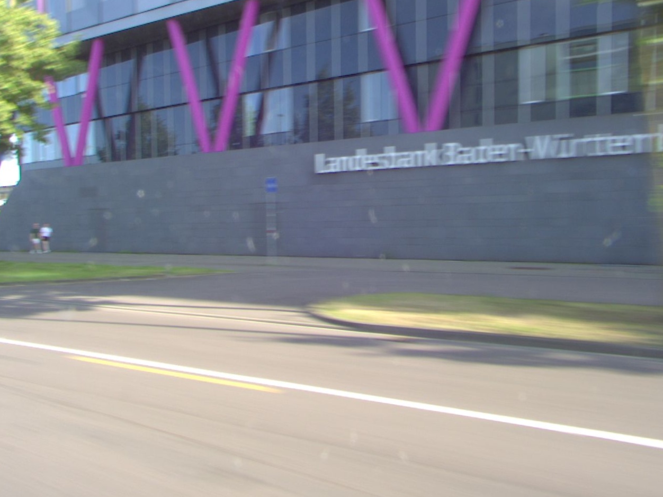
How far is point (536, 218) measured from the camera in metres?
18.7

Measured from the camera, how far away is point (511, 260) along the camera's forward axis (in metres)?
19.1

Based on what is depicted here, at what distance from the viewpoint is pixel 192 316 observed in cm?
979

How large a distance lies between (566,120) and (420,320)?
12919mm

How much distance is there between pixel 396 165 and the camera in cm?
2095

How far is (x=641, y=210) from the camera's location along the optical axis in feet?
56.4

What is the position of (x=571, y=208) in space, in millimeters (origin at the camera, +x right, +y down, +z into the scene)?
(8353, -1342, 18136)

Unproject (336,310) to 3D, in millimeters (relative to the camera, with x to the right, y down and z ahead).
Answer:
(94, 1083, 9405)

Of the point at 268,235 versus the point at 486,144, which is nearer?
the point at 486,144

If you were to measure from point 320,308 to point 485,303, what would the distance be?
328cm

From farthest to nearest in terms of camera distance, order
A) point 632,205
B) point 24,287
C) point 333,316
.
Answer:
point 632,205, point 24,287, point 333,316

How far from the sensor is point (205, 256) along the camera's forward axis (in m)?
25.6

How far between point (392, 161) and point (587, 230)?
7605 mm

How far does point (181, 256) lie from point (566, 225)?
1737cm

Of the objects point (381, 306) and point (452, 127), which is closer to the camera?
point (381, 306)

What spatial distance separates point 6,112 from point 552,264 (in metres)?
18.2

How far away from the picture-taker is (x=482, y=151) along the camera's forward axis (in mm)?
19418

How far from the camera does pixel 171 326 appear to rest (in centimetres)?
868

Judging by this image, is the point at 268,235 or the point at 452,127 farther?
the point at 268,235

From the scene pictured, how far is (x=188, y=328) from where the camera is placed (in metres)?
8.51

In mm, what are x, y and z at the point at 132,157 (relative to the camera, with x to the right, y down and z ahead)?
(-11891, -5209, 30879)

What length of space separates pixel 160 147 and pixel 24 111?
40.2ft

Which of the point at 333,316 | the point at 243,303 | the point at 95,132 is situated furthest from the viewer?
the point at 95,132
